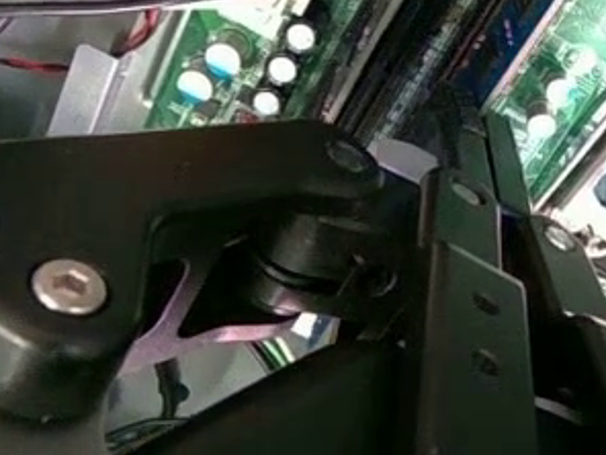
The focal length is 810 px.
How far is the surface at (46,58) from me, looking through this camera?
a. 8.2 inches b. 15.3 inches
a
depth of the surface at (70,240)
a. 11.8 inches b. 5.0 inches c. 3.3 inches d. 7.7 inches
c
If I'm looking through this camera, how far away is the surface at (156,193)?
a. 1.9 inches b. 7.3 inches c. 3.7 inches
c
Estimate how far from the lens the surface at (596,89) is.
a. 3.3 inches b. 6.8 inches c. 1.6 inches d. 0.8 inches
b
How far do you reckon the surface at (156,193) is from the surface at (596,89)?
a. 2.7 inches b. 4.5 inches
b
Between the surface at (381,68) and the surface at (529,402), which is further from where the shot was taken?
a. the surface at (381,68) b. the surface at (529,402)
a
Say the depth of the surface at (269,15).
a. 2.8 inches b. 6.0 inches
b
